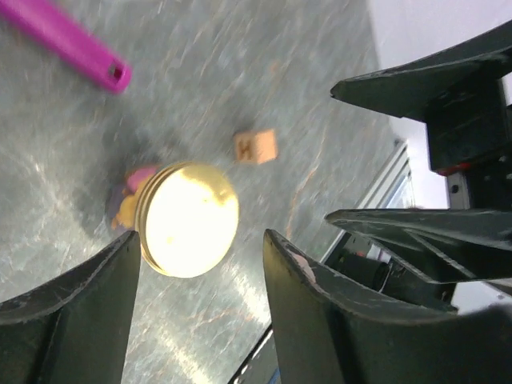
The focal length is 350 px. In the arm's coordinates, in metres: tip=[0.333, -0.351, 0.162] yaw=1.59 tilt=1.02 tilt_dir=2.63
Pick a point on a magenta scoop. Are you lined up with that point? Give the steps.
Magenta scoop: at (35, 15)
Where the gripper would land if lowered straight down: (81, 210)
Error right in the image ≈ -0.039 m
Error up in the image ≈ 0.118 m
Image right, in the arm's axes = (cos(yaw), sin(yaw)) = (cos(1.59), sin(1.59)) = (-0.019, 1.000)
Image up, in the arm's axes = (-sin(yaw), cos(yaw)) = (-1.000, -0.019)
Move = error right × image right + error up × image up = -0.039 × (-0.019, 1.000) + 0.118 × (-1.000, -0.019) = (-0.117, -0.041) m
Goal = tip + move = (0.333, -0.351) + (-0.117, -0.041) = (0.216, -0.392) m
Distance to move = √((-0.117)² + (-0.041)²) = 0.124 m
Lined up (within 0.02 m)? 0.124 ≥ 0.02, so no
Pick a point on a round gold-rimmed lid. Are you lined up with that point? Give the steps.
Round gold-rimmed lid: at (188, 204)
Where the gripper would land if lowered straight down: (81, 210)
Error right in the image ≈ 0.051 m
Error up in the image ≈ 0.006 m
Image right, in the arm's axes = (cos(yaw), sin(yaw)) = (cos(1.59), sin(1.59)) = (-0.019, 1.000)
Image up, in the arm's axes = (-sin(yaw), cos(yaw)) = (-1.000, -0.019)
Move = error right × image right + error up × image up = 0.051 × (-0.019, 1.000) + 0.006 × (-1.000, -0.019) = (-0.007, 0.051) m
Goal = tip + move = (0.333, -0.351) + (-0.007, 0.051) = (0.326, -0.300) m
Distance to move = √((-0.007)² + 0.051²) = 0.051 m
Lined up (within 0.02 m)? 0.051 ≥ 0.02, so no
